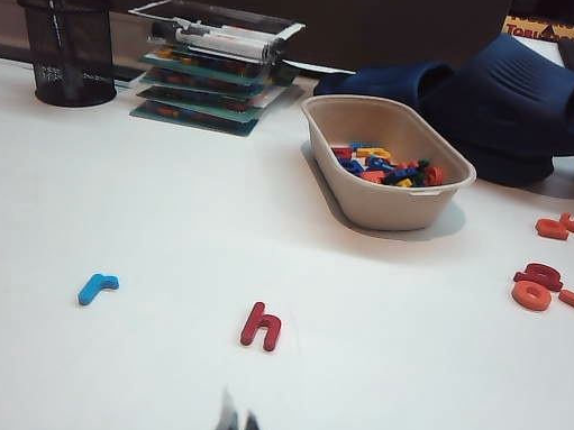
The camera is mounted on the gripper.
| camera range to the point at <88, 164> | 45 centimeters |
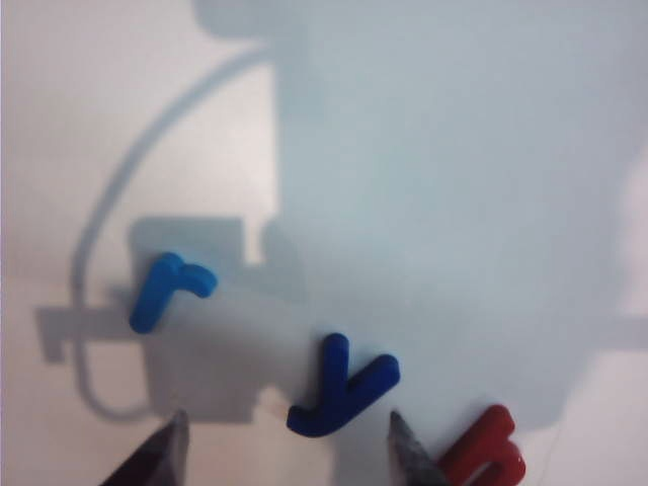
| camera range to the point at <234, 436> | 14 centimeters |
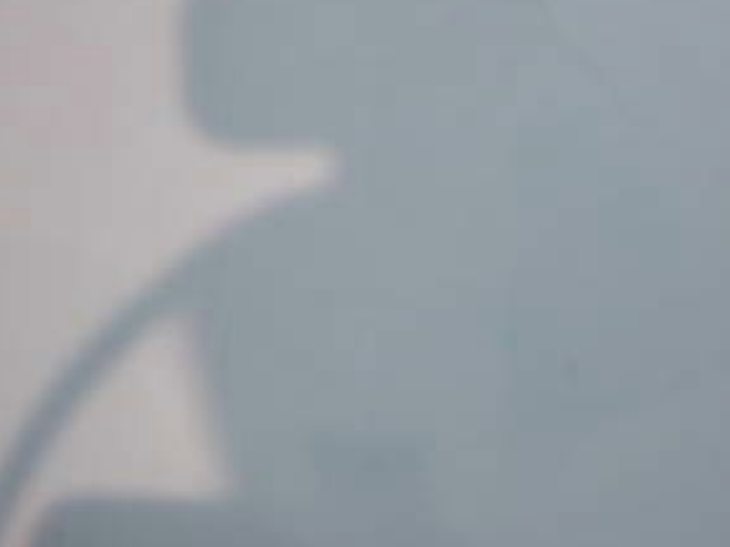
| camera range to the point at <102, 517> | 13 centimeters |
